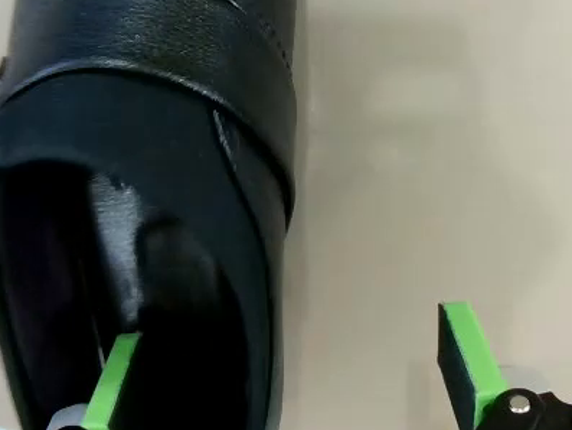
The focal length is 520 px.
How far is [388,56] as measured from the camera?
0.171 m

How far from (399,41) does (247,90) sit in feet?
0.287

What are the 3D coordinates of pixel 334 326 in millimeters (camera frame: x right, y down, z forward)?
(19, 43, 197)

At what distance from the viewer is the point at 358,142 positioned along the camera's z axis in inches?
7.04

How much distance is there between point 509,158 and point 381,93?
5.4 cm

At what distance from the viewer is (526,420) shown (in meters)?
0.091

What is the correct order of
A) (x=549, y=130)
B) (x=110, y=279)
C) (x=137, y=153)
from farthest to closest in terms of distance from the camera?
(x=549, y=130)
(x=110, y=279)
(x=137, y=153)

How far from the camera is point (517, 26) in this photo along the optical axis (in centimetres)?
16.7

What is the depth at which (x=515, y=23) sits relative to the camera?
0.167 metres

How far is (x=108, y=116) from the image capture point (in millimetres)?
89

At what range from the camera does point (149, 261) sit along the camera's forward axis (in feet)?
0.395

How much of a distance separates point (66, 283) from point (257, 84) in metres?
0.065

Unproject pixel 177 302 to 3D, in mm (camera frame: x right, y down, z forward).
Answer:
(-26, 21, 123)

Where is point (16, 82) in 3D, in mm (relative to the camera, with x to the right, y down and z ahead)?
(-55, -26, 95)

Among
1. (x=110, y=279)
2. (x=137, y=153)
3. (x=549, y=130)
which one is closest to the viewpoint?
(x=137, y=153)

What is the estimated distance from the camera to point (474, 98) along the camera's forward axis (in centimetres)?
17.4

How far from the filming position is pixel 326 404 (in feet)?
0.679

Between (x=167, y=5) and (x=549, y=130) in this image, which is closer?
(x=167, y=5)

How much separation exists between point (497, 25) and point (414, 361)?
0.132 m

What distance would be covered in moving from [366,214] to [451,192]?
32mm

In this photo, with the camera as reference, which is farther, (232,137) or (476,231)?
(476,231)

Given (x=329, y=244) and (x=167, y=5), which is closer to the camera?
(x=167, y=5)

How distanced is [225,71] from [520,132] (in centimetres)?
12.4
